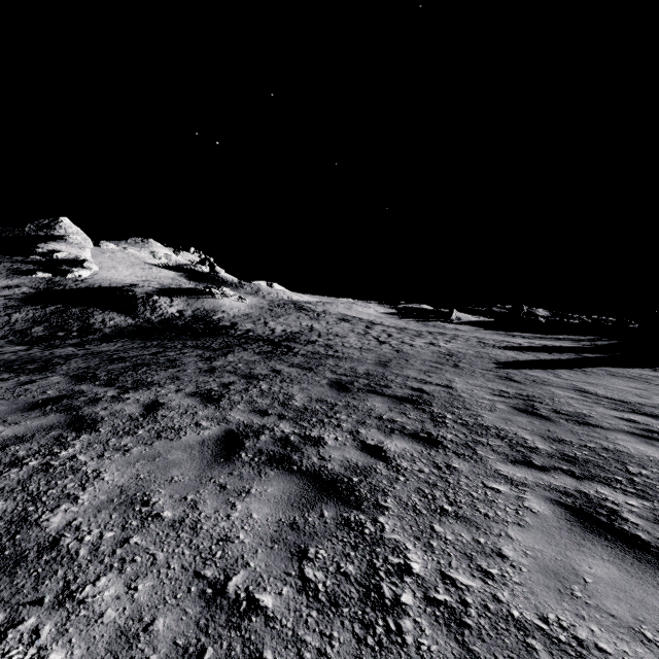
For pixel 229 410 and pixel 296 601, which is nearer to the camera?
pixel 296 601

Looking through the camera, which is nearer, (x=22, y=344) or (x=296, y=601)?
(x=296, y=601)

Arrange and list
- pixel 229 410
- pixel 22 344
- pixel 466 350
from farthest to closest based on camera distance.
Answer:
pixel 22 344 > pixel 466 350 > pixel 229 410

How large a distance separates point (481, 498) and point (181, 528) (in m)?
2.79

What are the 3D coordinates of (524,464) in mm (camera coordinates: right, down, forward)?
(2524, 1751, 4262)

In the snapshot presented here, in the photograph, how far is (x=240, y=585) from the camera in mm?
2137

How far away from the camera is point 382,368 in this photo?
1117 cm

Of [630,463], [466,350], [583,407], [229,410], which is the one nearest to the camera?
[630,463]

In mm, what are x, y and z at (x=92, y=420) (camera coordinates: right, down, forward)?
(-3680, 1413, 5109)

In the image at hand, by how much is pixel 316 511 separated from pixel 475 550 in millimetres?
1313

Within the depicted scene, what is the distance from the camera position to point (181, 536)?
2.58 meters

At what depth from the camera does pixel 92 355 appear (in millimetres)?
12539

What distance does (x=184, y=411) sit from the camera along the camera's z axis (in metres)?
5.76

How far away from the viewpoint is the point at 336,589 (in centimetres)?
212

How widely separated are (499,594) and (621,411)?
7452 mm

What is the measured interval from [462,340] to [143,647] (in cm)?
2511

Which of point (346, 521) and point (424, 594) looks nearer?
point (424, 594)

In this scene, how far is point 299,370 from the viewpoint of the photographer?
10.1 meters

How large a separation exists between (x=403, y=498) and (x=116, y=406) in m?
5.25

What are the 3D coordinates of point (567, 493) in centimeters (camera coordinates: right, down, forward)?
(256, 176, 354)

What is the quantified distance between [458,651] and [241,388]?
252 inches

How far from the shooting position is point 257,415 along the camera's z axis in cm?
571

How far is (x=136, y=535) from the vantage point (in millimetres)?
2580
